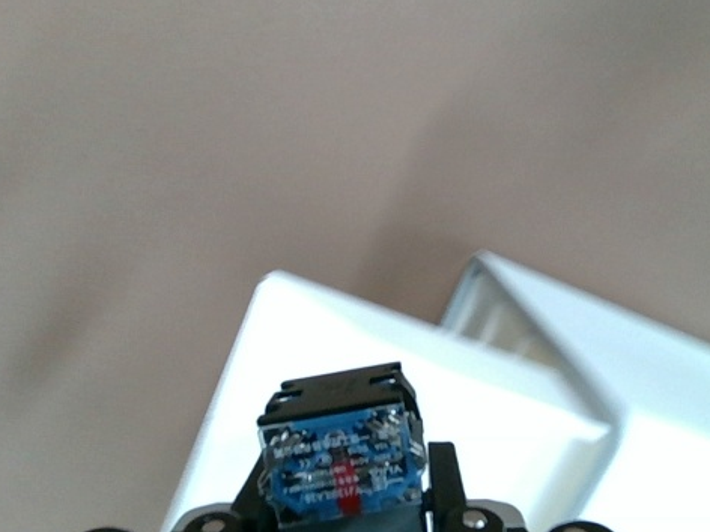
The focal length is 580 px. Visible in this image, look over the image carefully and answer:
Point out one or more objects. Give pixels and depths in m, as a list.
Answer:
- drawer (513, 394): 0.241 m
- blue label (340, 478): 0.131 m

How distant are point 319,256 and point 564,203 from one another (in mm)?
219

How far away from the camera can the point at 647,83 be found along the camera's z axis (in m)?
0.469

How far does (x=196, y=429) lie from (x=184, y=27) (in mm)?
348

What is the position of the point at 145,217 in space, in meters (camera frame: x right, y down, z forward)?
(-0.172, -0.040, 0.492)

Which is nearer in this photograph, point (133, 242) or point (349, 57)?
point (349, 57)

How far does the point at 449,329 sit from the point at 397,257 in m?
0.077

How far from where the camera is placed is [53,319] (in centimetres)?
51.6

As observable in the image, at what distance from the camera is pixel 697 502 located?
248mm

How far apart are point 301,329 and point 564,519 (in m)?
0.147

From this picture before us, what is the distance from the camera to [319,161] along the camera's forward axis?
18.98 inches

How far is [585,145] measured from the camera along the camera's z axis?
0.483 meters

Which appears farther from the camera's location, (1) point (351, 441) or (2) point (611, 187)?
(2) point (611, 187)

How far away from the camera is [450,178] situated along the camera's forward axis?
1.604 ft

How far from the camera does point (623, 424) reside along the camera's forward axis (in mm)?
239

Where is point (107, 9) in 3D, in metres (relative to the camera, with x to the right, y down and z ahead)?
(-0.184, -0.191, 0.443)

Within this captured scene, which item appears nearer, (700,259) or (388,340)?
(388,340)

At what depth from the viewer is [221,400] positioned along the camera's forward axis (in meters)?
0.293
